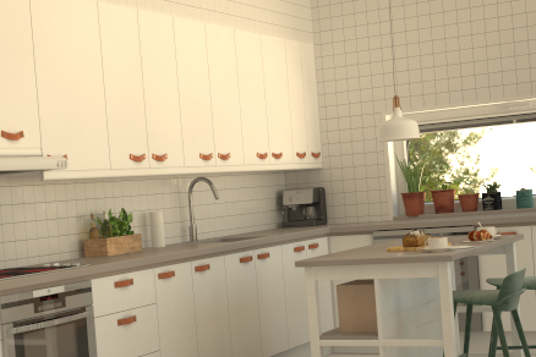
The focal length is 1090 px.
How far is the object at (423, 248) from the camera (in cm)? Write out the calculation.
Edges: (386, 249), (450, 248)
Actual size ≈ 33.2 cm
Size in pixels = √((450 − 386)² + (249 − 248)²) = 64 px
Depth = focal length × actual size / size in pixels = 1090 × 33.2 / 64 = 565.4 cm
